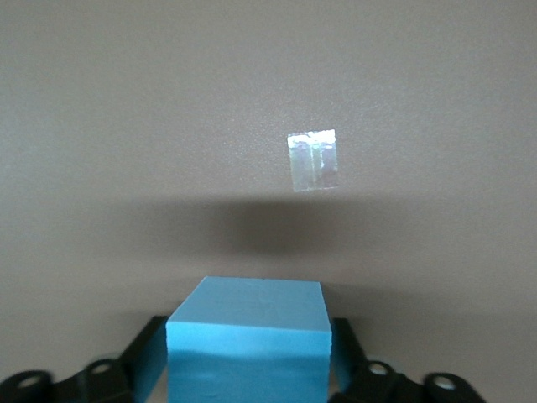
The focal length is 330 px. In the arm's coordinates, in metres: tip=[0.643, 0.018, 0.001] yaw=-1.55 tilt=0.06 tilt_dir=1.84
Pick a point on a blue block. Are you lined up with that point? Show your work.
Blue block: pixel (250, 339)
Spot straight below the gripper: (250, 328)
Gap right in the image ≈ 0.005 m
Gap up in the image ≈ 0.017 m, after correcting for the viewing angle (in raw pixels, the point is below the landing spot)
Image right, in the arm's axes = (cos(yaw), sin(yaw)) = (cos(-1.55), sin(-1.55)) = (0.021, -1.000)
Image up, in the arm's axes = (-sin(yaw), cos(yaw)) = (1.000, 0.021)
Move = gap right × image right + gap up × image up = 0.005 × (0.021, -1.000) + 0.017 × (1.000, 0.021) = (0.017, -0.005) m
Goal = tip + move = (0.643, 0.018) + (0.017, -0.005) = (0.660, 0.013) m
Distance to move = √(0.017² + (-0.005)²) = 0.018 m
Lined up (within 0.02 m)? 0.018 < 0.02, so yes
